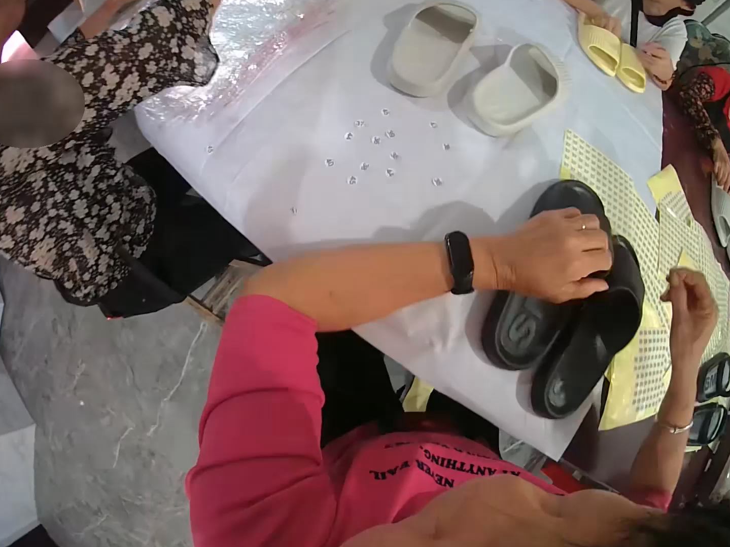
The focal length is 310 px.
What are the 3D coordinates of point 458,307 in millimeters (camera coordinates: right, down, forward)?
(100, 36, 323)

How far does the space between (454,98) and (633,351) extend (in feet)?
1.49

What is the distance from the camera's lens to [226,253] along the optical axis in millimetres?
565

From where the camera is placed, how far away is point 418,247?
263 mm

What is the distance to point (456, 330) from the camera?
12.66 inches

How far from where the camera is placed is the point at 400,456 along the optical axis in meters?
0.24

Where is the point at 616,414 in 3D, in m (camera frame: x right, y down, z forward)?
(0.367, 0.212, 0.312)

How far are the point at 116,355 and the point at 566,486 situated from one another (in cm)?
161.9

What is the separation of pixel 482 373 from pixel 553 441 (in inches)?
6.35

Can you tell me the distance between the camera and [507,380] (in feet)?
1.03

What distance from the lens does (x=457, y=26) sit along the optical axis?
1.519ft

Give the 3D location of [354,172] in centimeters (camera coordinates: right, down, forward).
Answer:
(-1.3, -11.2, 33.5)

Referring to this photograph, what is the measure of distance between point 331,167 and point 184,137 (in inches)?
8.10

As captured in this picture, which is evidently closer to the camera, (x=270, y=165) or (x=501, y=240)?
(x=501, y=240)

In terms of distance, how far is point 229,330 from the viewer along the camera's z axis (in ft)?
0.78

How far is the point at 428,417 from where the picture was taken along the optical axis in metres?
0.46

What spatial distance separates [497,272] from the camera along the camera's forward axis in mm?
266

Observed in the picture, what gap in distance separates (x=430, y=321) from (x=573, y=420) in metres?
0.26

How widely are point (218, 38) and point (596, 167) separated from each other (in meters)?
0.62

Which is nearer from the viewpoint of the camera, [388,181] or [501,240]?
[501,240]
